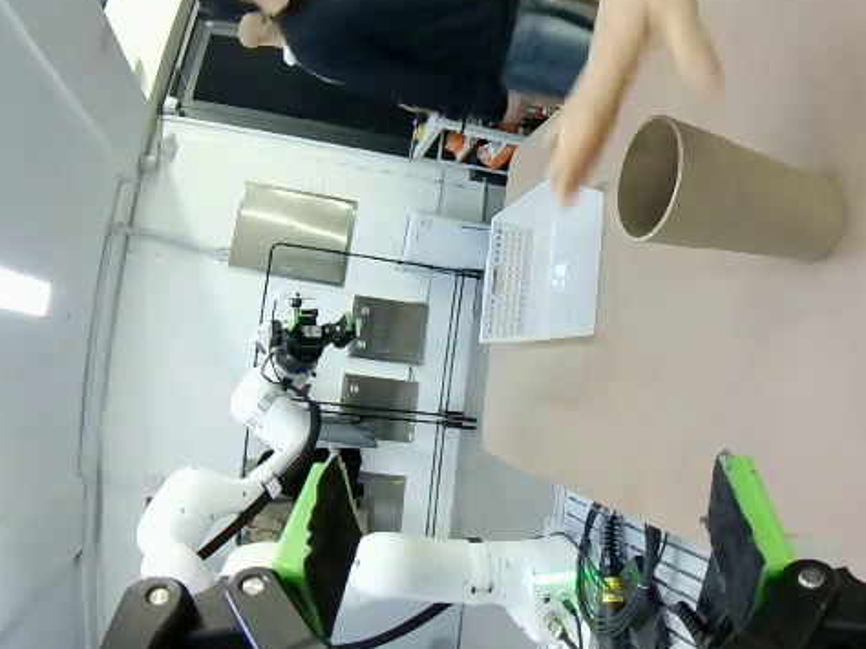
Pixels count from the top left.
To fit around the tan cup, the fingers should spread 7 cm.
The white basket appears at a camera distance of 106 cm.
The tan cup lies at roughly 40 cm from the camera.
